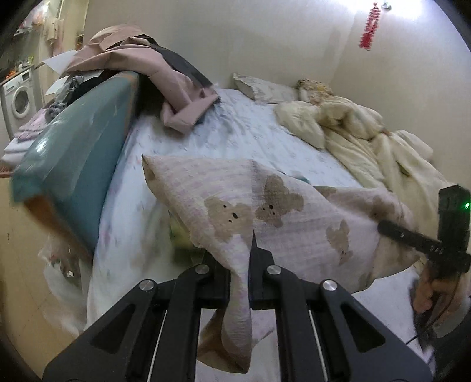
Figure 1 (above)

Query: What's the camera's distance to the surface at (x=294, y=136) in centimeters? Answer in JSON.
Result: {"answer_cm": 80.6}
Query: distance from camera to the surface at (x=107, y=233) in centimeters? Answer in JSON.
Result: {"answer_cm": 25.8}
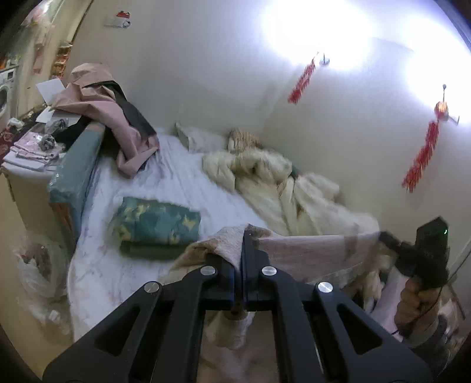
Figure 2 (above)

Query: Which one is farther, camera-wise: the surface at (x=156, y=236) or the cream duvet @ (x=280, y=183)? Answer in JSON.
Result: {"answer": "cream duvet @ (x=280, y=183)"}
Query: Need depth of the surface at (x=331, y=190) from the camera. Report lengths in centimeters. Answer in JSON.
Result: {"answer_cm": 109.1}
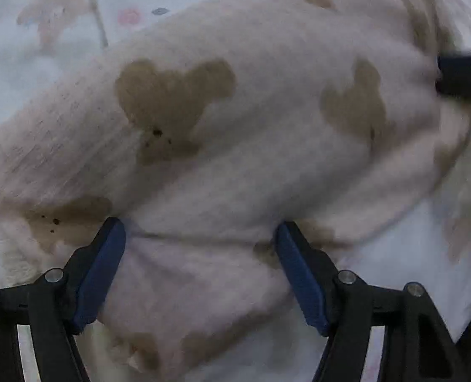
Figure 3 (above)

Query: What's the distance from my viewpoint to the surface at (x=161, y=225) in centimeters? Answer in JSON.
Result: {"answer_cm": 10.6}
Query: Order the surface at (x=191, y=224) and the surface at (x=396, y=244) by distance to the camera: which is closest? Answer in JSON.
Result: {"answer": "surface at (x=191, y=224)"}
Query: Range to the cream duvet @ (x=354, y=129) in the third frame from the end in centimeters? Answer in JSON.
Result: {"answer_cm": 77.3}
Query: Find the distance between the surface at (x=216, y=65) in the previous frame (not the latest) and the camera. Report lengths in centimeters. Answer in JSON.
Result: {"answer_cm": 133.6}
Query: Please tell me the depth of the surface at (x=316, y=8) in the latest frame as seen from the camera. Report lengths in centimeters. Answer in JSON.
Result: {"answer_cm": 9.0}
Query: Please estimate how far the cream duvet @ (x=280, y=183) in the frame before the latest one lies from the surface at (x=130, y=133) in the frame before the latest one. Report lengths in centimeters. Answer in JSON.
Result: {"answer_cm": 97.6}
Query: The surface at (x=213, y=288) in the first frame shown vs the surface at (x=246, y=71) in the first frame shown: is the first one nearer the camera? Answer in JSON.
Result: {"answer": true}
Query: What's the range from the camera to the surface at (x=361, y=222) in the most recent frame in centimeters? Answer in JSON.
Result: {"answer_cm": 12.4}
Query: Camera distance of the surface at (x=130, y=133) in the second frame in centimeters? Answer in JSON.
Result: {"answer_cm": 78.2}
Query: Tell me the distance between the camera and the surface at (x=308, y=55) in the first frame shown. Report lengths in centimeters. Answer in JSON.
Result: {"answer_cm": 115.2}
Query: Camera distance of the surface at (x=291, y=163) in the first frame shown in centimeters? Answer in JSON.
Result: {"answer_cm": 62.3}
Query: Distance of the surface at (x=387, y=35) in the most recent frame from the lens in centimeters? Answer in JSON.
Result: {"answer_cm": 10.0}
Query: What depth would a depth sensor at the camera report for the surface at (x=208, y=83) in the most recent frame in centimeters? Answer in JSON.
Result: {"answer_cm": 8.4}
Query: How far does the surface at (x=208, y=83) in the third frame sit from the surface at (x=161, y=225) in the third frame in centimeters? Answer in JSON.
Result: {"answer_cm": 6.0}
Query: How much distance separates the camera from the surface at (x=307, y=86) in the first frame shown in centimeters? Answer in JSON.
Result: {"answer_cm": 113.4}
